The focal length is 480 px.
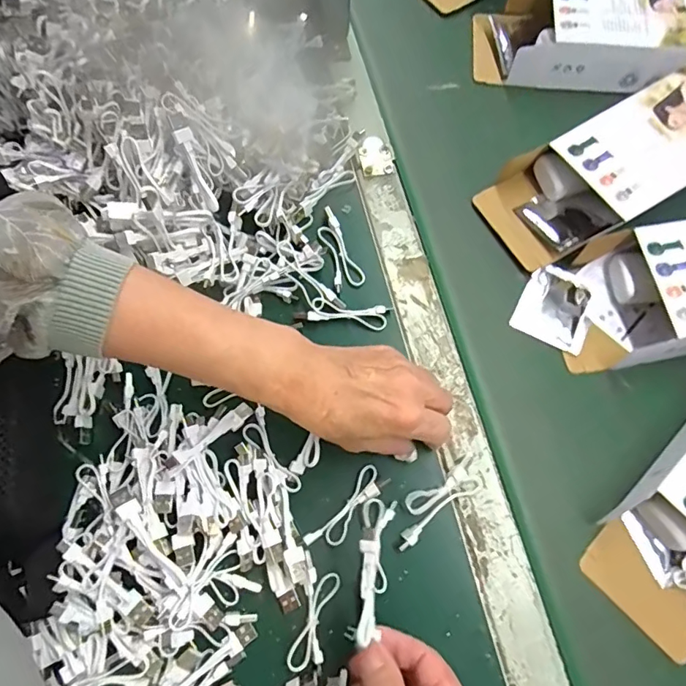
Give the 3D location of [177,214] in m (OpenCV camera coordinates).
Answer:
(-0.135, -0.105, 0.394)

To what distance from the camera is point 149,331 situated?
0.276 metres

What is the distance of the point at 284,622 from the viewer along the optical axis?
34.6 centimetres

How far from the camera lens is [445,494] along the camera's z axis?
0.366 meters

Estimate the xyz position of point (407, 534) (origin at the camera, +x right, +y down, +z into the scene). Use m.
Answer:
(0.047, 0.141, 0.354)

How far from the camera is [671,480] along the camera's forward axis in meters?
0.336

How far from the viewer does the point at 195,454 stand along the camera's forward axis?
1.145ft

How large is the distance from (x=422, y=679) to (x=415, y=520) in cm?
10.6

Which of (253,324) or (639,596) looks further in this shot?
(639,596)

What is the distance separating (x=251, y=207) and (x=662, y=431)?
386mm

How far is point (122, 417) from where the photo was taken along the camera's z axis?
0.376 metres

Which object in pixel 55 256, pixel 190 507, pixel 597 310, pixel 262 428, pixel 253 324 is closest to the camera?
pixel 55 256

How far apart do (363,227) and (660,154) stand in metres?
0.264

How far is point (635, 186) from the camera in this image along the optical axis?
16.15 inches

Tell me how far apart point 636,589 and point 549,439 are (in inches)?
4.75

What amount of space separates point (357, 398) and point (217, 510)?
13.3cm

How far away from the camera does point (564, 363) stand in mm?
416

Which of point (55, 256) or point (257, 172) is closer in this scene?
point (55, 256)

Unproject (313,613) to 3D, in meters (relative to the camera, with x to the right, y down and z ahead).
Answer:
(-0.021, 0.191, 0.340)

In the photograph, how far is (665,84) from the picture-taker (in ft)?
1.445

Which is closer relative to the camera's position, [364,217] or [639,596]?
[639,596]

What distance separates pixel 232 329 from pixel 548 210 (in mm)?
330

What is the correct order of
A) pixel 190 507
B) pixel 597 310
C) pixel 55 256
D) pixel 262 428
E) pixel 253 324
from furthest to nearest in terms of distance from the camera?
pixel 597 310 → pixel 262 428 → pixel 190 507 → pixel 253 324 → pixel 55 256
